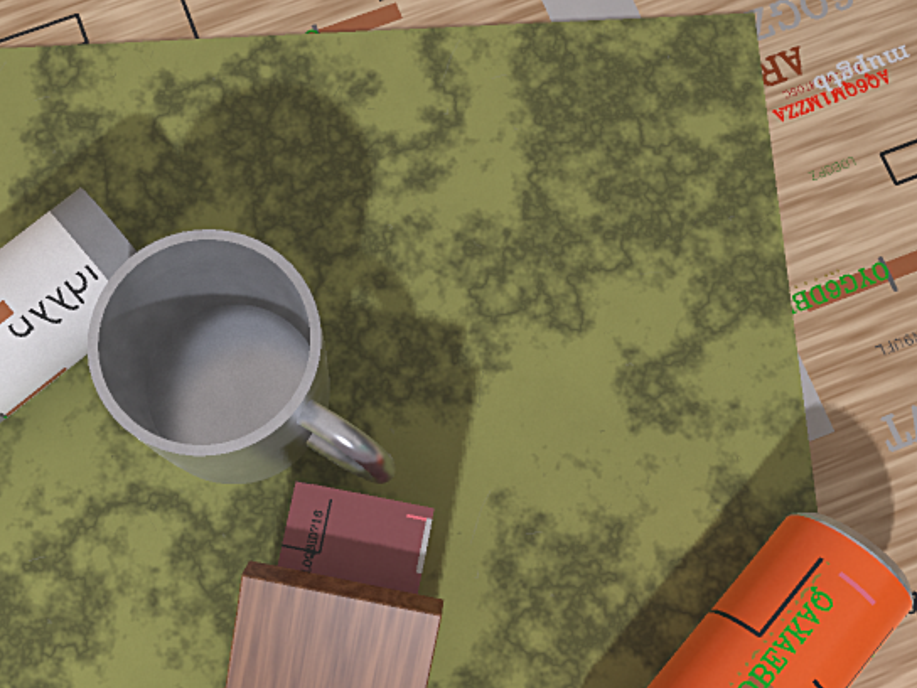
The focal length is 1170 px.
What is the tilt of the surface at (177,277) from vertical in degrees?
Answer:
1
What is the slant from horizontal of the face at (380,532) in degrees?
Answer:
0
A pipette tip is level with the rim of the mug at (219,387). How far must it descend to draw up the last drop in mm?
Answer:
73
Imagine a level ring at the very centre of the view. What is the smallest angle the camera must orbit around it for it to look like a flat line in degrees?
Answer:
75
